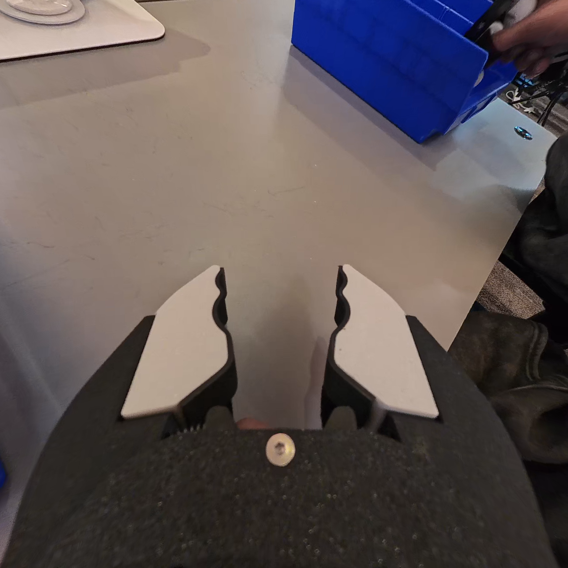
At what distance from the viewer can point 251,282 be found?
0.191 m

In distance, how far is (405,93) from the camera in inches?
12.04

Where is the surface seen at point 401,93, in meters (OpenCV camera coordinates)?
(0.152, -0.248, 0.309)

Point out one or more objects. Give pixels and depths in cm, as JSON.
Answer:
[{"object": "small metal fitting", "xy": [523, 132], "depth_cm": 41.9}, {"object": "grey worktop", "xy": [215, 159], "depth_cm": 23.9}]

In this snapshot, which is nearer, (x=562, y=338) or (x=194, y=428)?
(x=194, y=428)

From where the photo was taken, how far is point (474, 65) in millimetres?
247

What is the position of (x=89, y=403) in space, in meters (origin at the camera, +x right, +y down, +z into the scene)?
(-0.050, 0.031, 0.061)

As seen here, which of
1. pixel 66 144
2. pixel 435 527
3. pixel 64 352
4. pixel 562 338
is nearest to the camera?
pixel 435 527

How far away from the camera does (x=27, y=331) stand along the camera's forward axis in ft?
0.477

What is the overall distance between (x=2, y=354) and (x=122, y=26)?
1.291 ft

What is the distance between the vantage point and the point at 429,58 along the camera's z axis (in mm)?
269

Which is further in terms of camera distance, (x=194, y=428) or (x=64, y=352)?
(x=64, y=352)

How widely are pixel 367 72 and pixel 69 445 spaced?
0.451 m

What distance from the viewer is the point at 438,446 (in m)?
0.053

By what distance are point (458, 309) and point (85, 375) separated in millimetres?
295

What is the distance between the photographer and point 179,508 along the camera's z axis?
4.1 cm

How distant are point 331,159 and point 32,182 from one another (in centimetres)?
27.7

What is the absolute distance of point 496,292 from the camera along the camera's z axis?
1.234m
